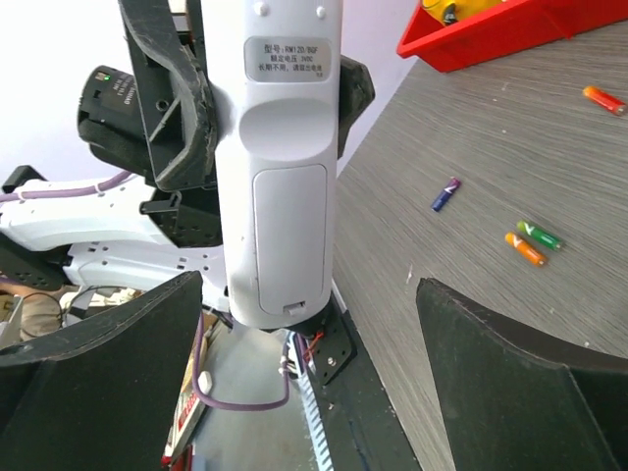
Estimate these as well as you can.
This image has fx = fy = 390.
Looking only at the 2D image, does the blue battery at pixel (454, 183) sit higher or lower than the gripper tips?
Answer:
Higher
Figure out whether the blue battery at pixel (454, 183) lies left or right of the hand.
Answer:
Right
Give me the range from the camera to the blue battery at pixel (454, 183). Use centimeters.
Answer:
43.3 centimeters
